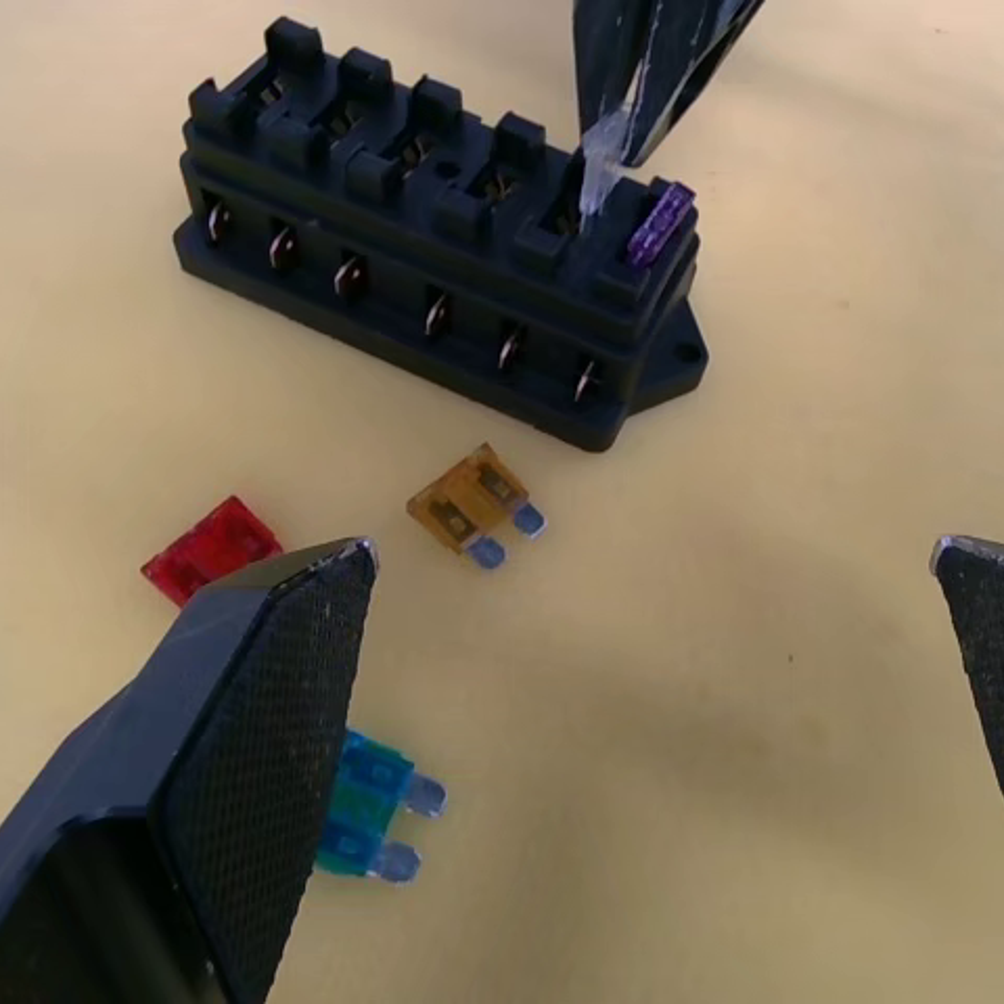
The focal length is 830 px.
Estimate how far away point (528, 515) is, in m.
0.16
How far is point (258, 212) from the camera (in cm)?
16.2
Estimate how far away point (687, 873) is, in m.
0.12
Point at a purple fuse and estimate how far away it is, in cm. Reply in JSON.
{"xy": [649, 241], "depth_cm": 14.6}
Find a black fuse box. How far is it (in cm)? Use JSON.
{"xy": [360, 208], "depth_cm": 15.3}
